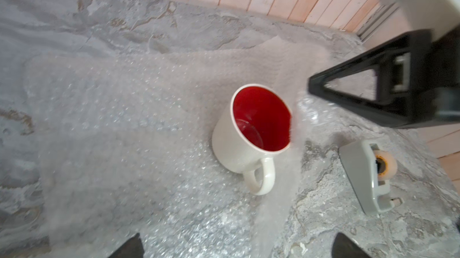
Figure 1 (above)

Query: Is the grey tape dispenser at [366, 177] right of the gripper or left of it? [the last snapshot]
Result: right
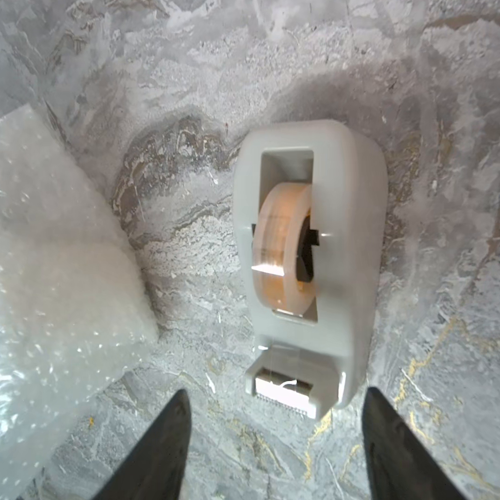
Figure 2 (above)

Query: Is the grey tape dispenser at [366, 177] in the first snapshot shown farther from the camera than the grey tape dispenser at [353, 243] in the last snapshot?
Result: yes
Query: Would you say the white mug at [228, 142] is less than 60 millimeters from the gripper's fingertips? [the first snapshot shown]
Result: no
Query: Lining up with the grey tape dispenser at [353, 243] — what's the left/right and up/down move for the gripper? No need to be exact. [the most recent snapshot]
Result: right: 27 millimeters, up: 31 millimeters
